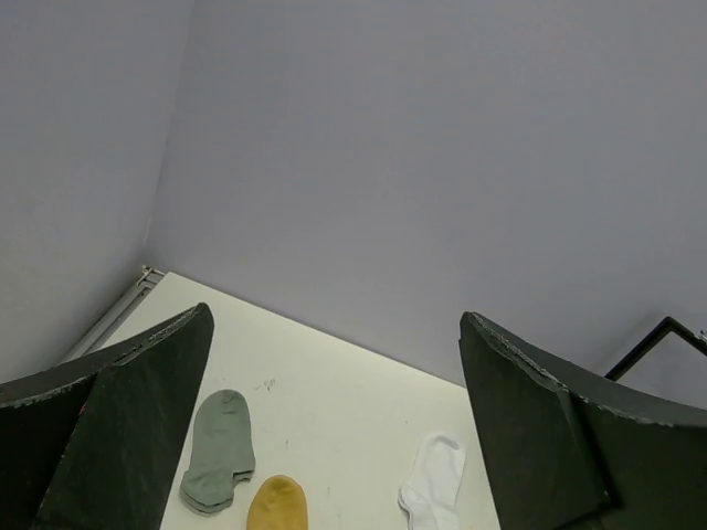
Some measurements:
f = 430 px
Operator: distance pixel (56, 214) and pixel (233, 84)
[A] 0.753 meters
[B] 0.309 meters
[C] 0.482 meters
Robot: B
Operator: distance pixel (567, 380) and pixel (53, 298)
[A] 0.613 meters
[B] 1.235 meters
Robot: A
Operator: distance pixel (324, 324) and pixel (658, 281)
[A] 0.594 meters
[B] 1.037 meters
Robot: A
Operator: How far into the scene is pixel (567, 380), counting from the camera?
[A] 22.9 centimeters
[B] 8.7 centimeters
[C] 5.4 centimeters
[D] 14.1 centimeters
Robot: B
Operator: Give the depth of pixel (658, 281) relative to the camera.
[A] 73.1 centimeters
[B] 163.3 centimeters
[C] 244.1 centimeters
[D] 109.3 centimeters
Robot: A
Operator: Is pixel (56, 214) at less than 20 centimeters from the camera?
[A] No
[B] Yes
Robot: A
